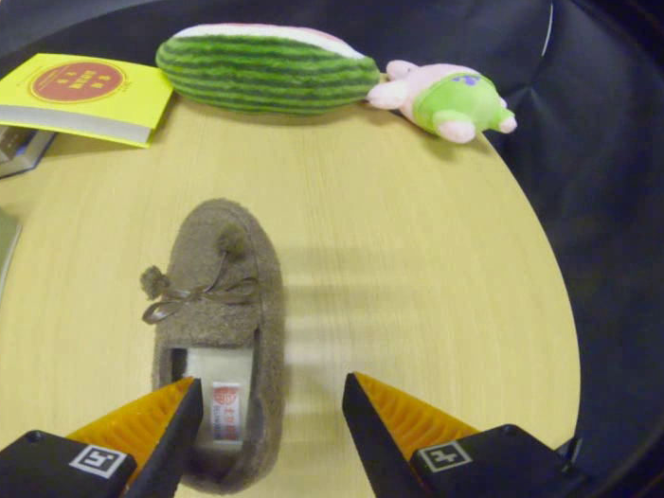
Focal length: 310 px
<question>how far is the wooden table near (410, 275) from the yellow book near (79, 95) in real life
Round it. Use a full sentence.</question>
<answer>The segment joining the yellow book near (79, 95) and the wooden table near (410, 275) has a length of 18 inches.</answer>
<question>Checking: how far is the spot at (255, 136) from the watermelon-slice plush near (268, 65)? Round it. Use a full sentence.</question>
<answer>The 3D distance between the spot at (255, 136) and the watermelon-slice plush near (268, 65) comes to 4 inches.</answer>
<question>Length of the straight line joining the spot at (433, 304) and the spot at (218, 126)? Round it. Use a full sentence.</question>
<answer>The real-world distance between the spot at (433, 304) and the spot at (218, 126) is approximately 14 inches.</answer>
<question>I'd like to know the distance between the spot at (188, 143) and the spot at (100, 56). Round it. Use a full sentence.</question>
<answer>The 3D distance between the spot at (188, 143) and the spot at (100, 56) comes to 16 inches.</answer>
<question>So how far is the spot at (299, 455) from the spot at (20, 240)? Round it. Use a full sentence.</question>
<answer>The real-world distance between the spot at (299, 455) and the spot at (20, 240) is approximately 15 inches.</answer>
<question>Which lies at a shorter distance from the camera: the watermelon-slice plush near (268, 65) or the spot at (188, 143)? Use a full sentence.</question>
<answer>The watermelon-slice plush near (268, 65) and the spot at (188, 143) differ in depth, and the closer of them is the watermelon-slice plush near (268, 65).</answer>
